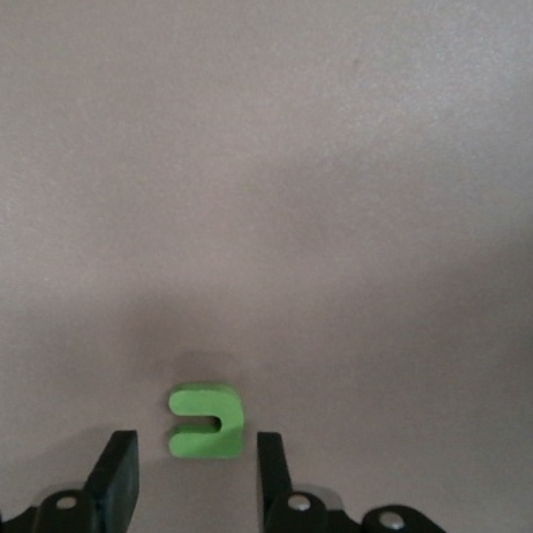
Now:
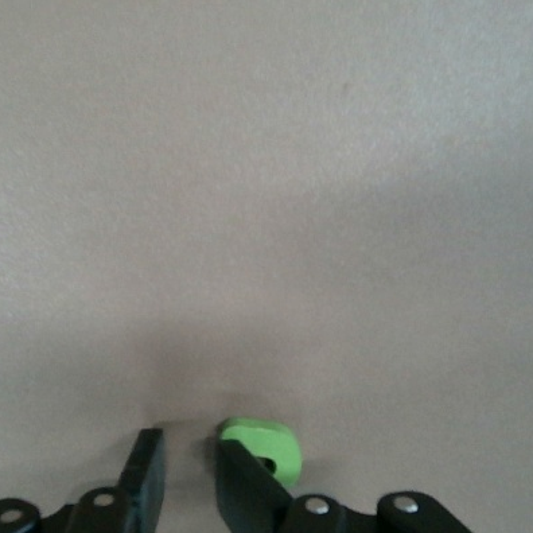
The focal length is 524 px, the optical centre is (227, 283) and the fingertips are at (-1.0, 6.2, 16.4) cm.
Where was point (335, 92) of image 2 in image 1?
[347, 67]
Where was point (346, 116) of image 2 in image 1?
[356, 91]
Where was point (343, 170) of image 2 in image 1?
[353, 140]
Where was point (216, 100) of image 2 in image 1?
[235, 75]
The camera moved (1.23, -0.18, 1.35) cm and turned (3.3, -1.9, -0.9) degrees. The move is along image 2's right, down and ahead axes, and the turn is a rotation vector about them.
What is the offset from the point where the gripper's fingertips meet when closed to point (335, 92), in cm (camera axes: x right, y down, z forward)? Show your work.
Same point in image 1: (347, 67)
Lens distortion: small
Corrected for the turn = (347, 67) rotated by (-3.3, 1.9, 0.9) degrees = (366, 102)
Shift in x = 366 - 335 = 31 px
Pixels from centre = 366 - 227 = 139 px
Depth = (focal length * move right - pixels from centre * move ahead) / shift = (524 * 1.23 - 139 * 1.35) / 31 = (644.52 - 187.65) / 31 = 456.87 / 31 = 14.7 cm
Right of the camera = (x - centre x) * depth / focal length = (335 - 227) * 14.7 / 524 = 3.0 cm
Down from the camera = (y - centre y) * depth / focal length = (92 - 283) * 14.7 / 524 = -5.4 cm
Offset = (right, down, depth) - fingertips = (3.0, -5.4, 14.7) - (-1.0, 6.2, 16.4) = (4.0, -11.6, -1.7) cm
Would the fingertips close on that exact spot? no
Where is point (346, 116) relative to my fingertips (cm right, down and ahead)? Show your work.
Same point in image 1: (356, 91)
Lens distortion: small
Corrected for the turn = (356, 91) rotated by (-3.3, 1.9, 0.9) degrees = (375, 125)
Shift in x = 375 - 346 = 29 px
Pixels from centre = 375 - 227 = 148 px
Depth = (focal length * move right - pixels from centre * move ahead) / shift = (524 * 1.23 - 148 * 1.35) / 29 = (644.52 - 199.8) / 29 = 444.72 / 29 = 15.3 cm
Right of the camera = (x - centre x) * depth / focal length = (346 - 227) * 15.3 / 524 = 3.5 cm
Down from the camera = (y - centre y) * depth / focal length = (116 - 283) * 15.3 / 524 = -4.9 cm
Offset = (right, down, depth) - fingertips = (3.5, -4.9, 15.3) - (-1.0, 6.2, 16.4) = (4.5, -11.1, -1.1) cm
Would the fingertips close on that exact spot? no
